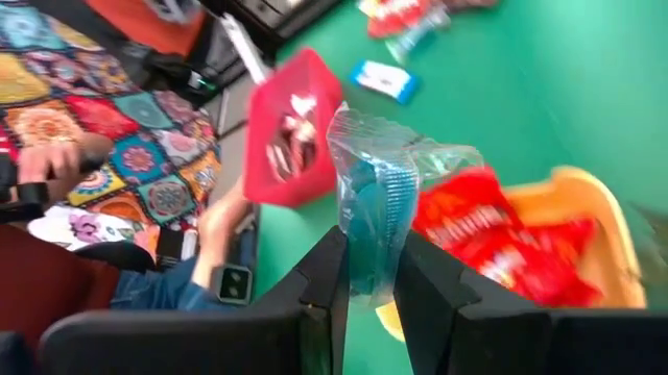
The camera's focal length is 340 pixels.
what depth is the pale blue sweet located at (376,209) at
The pale blue sweet located at (376,209) sits about 0.087 m away.
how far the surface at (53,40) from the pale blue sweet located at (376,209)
It comes to 2.844 m.
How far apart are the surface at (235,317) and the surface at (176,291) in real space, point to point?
I get 0.806 m.
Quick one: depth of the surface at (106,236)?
1.837 m or so.
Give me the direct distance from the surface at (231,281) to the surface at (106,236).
It's about 1.803 m.
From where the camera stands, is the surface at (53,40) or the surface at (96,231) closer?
The surface at (96,231), by the look of it.
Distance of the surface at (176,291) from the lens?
It's about 0.739 m away.
